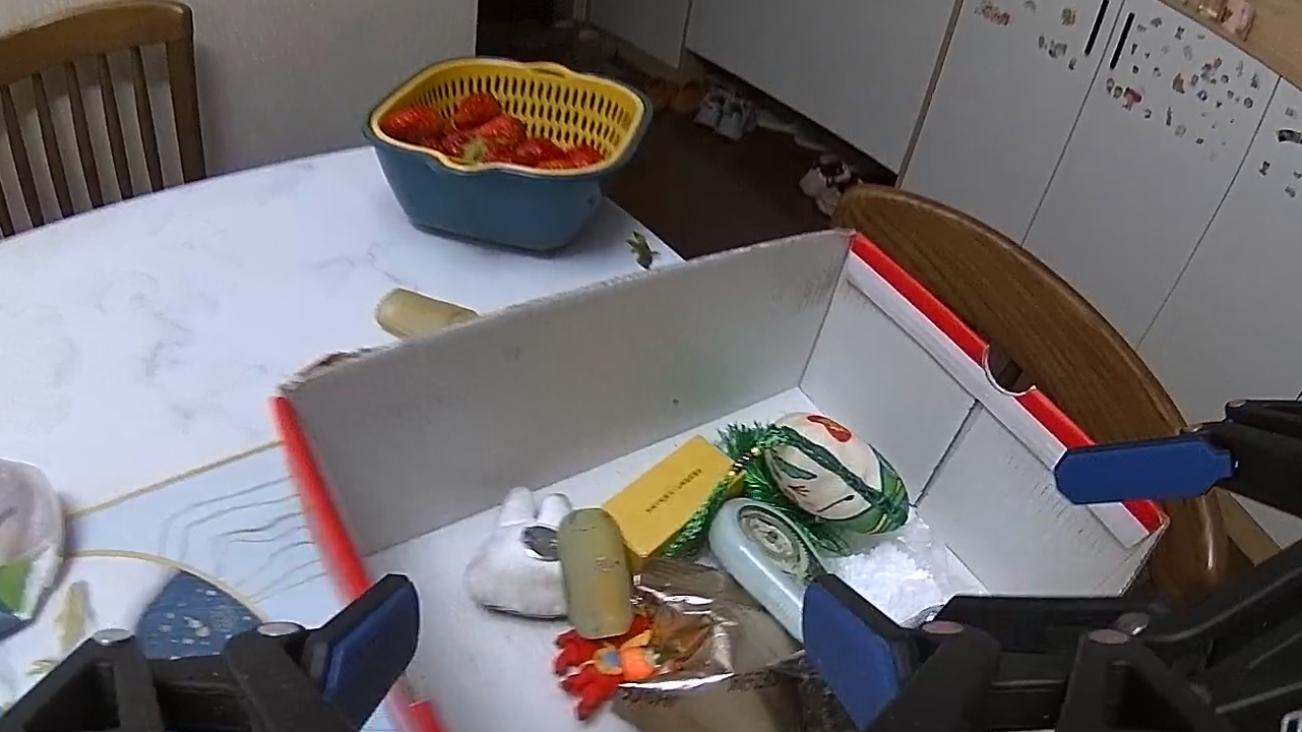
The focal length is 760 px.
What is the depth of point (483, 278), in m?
0.48
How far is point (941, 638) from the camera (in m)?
0.10
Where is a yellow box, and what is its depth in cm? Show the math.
Position in the image: (657, 505)
Endpoints: (652, 468), (689, 518)
Span in pixels = sqrt((689 - 652)^2 + (518 - 468)^2) = 62 px
True span ≈ 2.8 cm
Depth = focal length * true span / span in pixels = 760 * 2.8 / 62 = 34.3 cm
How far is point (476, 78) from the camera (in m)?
0.55
